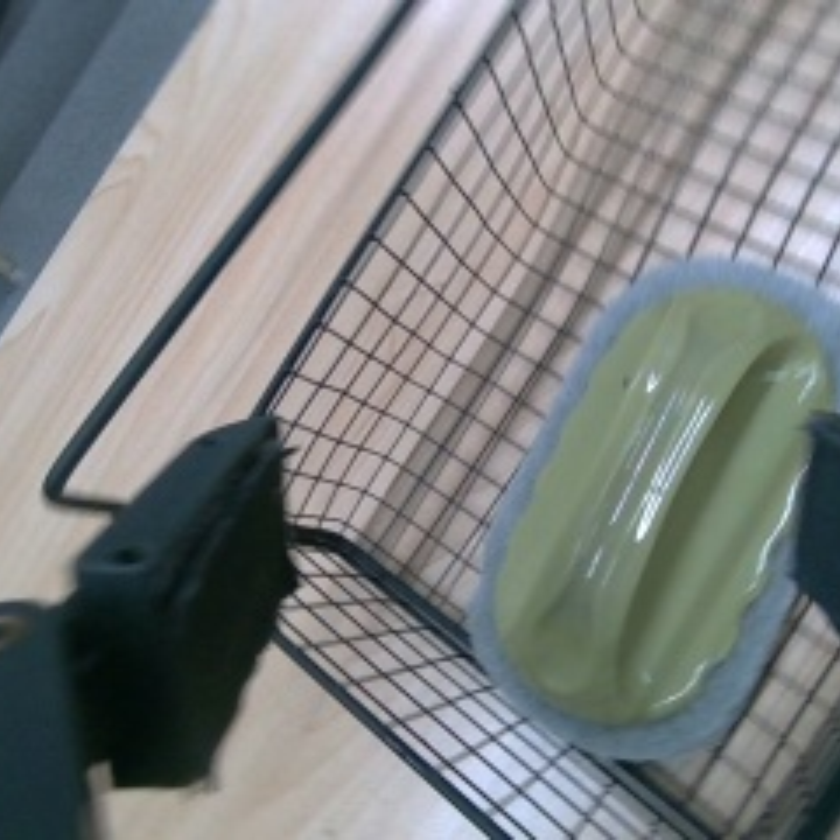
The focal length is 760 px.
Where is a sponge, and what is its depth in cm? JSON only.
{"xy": [638, 589], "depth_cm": 18.2}
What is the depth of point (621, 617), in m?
0.182
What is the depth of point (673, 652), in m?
0.182
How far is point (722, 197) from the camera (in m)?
0.236
